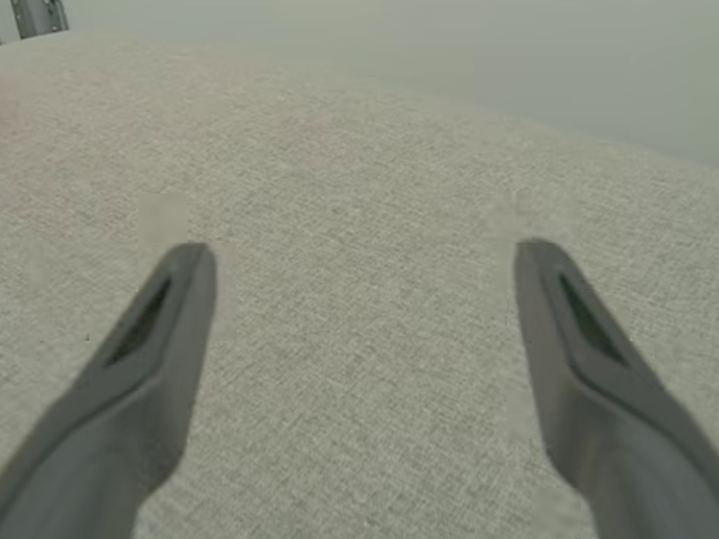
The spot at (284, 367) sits 24 centimetres from the camera.
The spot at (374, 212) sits 31 centimetres from the camera.
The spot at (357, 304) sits 27 centimetres from the camera.
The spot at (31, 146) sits 38 centimetres from the camera.
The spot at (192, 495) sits 21 centimetres from the camera.
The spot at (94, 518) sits 7 centimetres from the camera.
